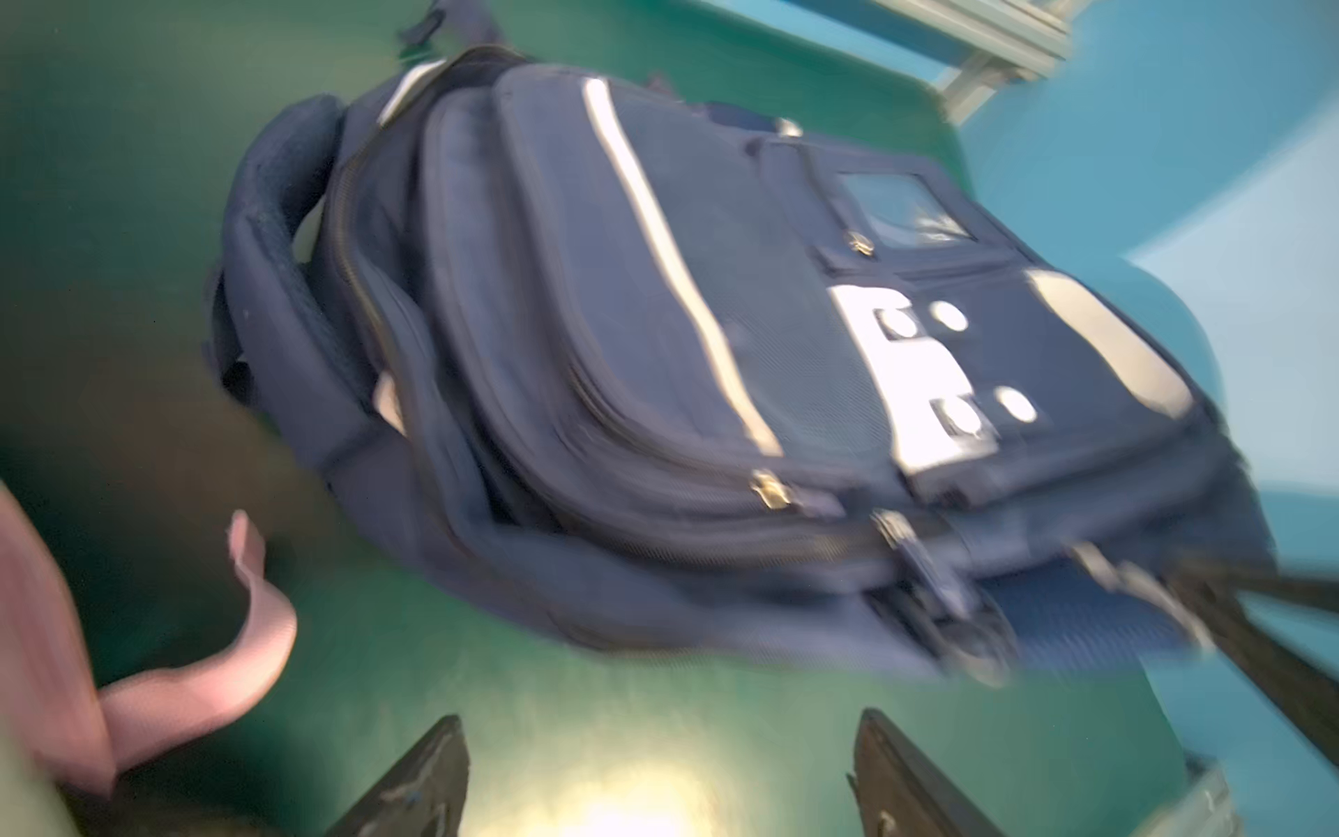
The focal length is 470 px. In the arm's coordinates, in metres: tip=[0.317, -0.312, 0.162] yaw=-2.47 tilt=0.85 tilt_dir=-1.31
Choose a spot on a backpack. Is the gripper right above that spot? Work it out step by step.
Backpack: pixel (651, 326)
Going straight down, the gripper lands at: (535, 634)
Gap right in the picture ~ 0.012 m
Gap up in the picture ~ 0.102 m
Picture right, in the arm's axes = (cos(yaw), sin(yaw)) = (cos(-2.47), sin(-2.47)) = (-0.783, -0.622)
Picture up, in the arm's axes = (-sin(yaw), cos(yaw)) = (0.622, -0.783)
Move = gap right * picture right + gap up * picture up = 0.012 * (-0.783, -0.622) + 0.102 * (0.622, -0.783) = (0.054, -0.087) m
New position = tip + move = (0.317, -0.312) + (0.054, -0.087) = (0.371, -0.399) m
Distance to move = sqrt(0.054**2 + (-0.087)**2) = 0.102 m
Lined up (within 0.02 m)? 0.102 >= 0.02, so no
